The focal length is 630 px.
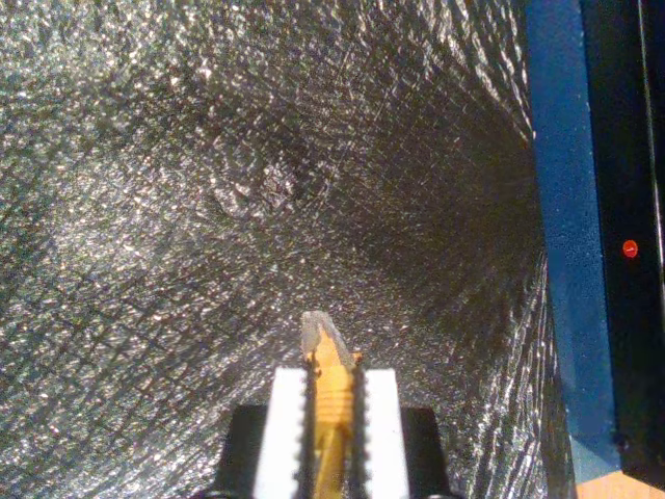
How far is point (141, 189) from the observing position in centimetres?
25.4

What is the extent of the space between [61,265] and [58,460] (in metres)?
0.074

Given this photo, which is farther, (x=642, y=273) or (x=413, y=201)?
(x=642, y=273)

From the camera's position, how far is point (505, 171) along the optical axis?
0.322 meters

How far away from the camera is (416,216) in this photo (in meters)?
0.303

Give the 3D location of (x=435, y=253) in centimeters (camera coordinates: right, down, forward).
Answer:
(4.6, 0.3, 30.7)

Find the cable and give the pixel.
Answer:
(333, 390)

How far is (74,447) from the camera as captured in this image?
0.246 meters

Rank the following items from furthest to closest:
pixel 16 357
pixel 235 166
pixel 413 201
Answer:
pixel 413 201 > pixel 235 166 > pixel 16 357

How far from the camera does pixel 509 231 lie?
1.061 ft

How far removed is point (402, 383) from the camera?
29.9 centimetres

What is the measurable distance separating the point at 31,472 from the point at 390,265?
17.0 cm

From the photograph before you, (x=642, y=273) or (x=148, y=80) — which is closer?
(x=148, y=80)

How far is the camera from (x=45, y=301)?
241 millimetres

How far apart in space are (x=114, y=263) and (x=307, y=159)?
0.302ft

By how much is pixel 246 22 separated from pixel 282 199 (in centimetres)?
7.5

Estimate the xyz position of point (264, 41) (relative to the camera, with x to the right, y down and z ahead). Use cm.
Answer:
(-3.2, -8.8, 27.2)

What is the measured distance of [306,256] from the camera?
0.282m
